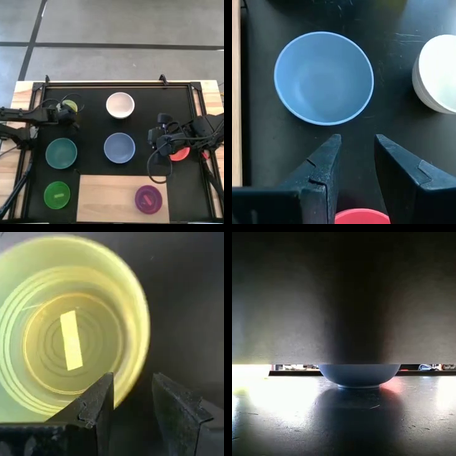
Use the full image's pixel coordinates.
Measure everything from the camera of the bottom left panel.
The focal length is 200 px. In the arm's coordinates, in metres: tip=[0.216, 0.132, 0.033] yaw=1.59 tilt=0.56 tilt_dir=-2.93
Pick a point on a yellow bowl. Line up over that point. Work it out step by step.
Yellow bowl: pixel (48, 331)
Spot straight below the gripper: (135, 382)
Error right in the picture ≈ -0.065 m
Error up in the picture ≈ 0.039 m
Picture right, in the arm's axes = (cos(yaw), sin(yaw)) = (cos(1.59), sin(1.59)) = (-0.019, 1.000)
Picture up, in the arm's axes = (-sin(yaw), cos(yaw)) = (-1.000, -0.019)
Move = error right × picture right + error up × picture up = -0.065 × (-0.019, 1.000) + 0.039 × (-1.000, -0.019) = (-0.038, -0.066) m
Target = tip + move = (0.216, 0.132) + (-0.038, -0.066) = (0.178, 0.066) m
Length of the move = √((-0.038)² + (-0.066)²) = 0.076 m
Lined up to begin with (within 0.02 m)? 0.076 ≥ 0.02, so no
